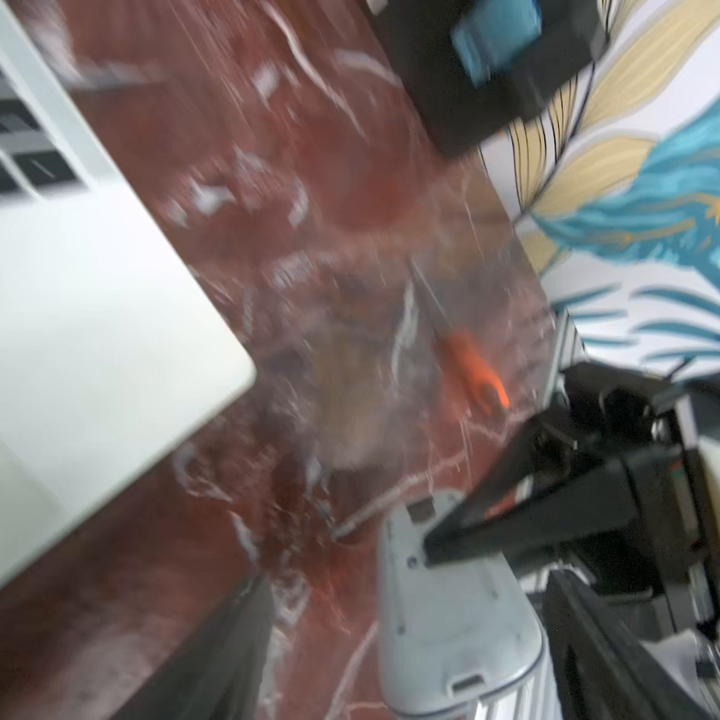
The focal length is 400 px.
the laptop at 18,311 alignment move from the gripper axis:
12.6 cm left, then 4.1 cm up
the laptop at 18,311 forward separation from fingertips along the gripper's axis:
6.1 cm
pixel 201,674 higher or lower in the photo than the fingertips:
lower
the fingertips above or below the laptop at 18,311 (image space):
below
